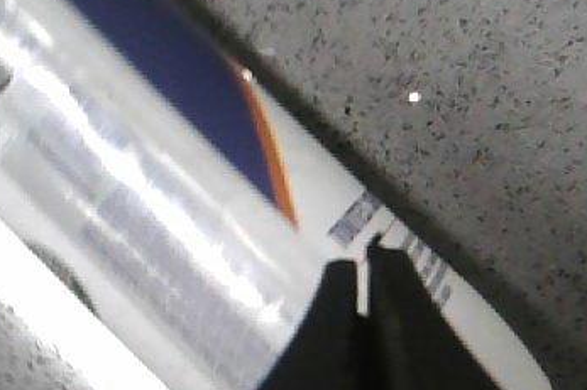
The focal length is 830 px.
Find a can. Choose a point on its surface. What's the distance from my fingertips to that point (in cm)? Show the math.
Where the fingertips would meet: at (374, 318), depth ≈ 11.7 cm
Can: at (134, 152), depth ≈ 20.0 cm
Forward = object depth - fingertip depth = 20.0 - 11.7 = 8.3 cm
Right of the fingertips ≈ -5.6 cm
Down from the fingertips ≈ -1.7 cm
Total distance = sqrt(forward^2 + right^2 + down^2) = sqrt(8.3^2 + (-5.6)^2 + (-1.7)^2) = 10.2 cm
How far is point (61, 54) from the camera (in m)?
0.203
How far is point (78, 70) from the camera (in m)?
0.203
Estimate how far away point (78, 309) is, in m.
0.260
